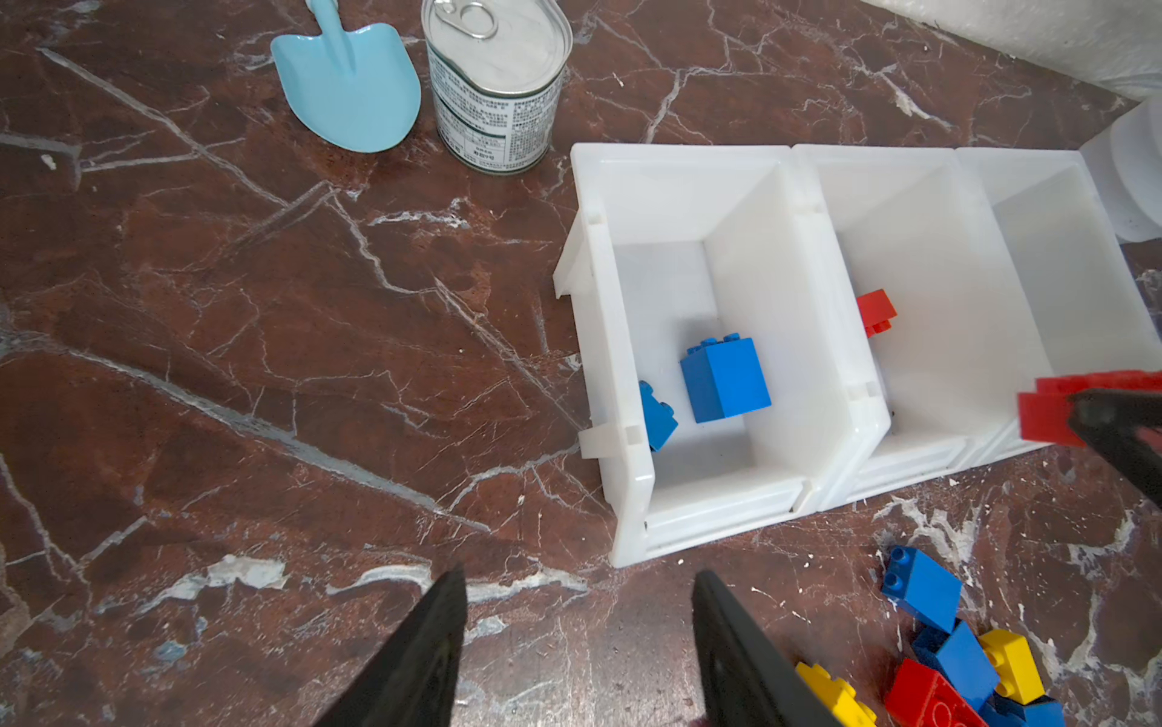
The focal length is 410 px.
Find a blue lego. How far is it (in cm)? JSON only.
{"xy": [720, 365], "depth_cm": 22.9}
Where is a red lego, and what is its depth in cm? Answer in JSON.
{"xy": [922, 700], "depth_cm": 22.8}
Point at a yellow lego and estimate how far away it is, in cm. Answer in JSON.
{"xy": [837, 687], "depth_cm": 21.2}
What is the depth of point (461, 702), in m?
0.196
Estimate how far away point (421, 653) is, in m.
0.070
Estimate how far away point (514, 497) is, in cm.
22.2
